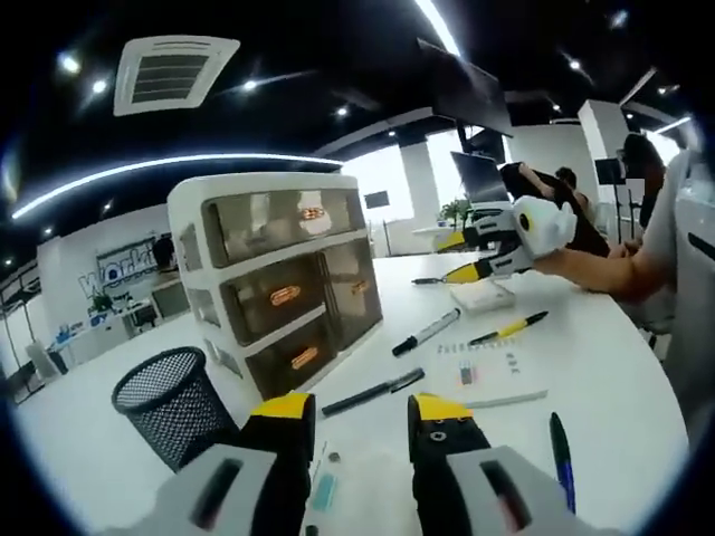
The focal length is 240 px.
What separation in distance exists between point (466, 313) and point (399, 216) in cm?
425.1

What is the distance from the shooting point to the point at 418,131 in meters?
3.77

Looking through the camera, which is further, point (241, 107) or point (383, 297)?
point (241, 107)

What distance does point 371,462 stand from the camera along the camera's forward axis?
5.28 inches

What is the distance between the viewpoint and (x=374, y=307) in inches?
13.67

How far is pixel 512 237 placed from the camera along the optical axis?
28.6 cm

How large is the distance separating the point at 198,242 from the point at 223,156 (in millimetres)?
3846

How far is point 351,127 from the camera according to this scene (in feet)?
12.10

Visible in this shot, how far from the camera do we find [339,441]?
0.16 m

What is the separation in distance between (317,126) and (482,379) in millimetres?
4267

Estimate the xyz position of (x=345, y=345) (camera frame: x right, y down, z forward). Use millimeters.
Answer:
(-20, 79, 290)

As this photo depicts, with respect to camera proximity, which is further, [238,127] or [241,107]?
[238,127]

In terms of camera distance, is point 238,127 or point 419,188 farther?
point 419,188

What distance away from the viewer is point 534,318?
25.6 cm

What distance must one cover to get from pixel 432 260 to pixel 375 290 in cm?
45.6

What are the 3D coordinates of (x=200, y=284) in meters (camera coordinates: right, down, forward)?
(-0.158, 0.002, 0.192)

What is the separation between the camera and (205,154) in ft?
8.55
